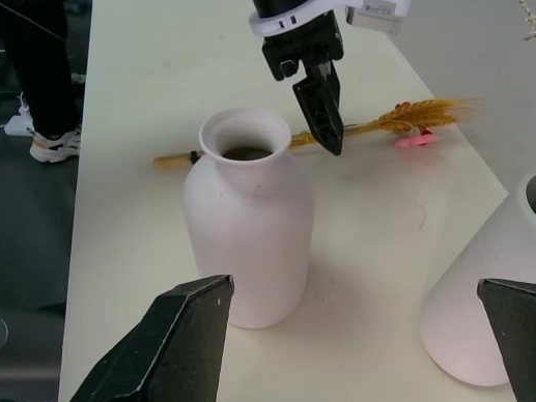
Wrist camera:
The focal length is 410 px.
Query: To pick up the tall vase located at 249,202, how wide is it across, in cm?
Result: 7.0
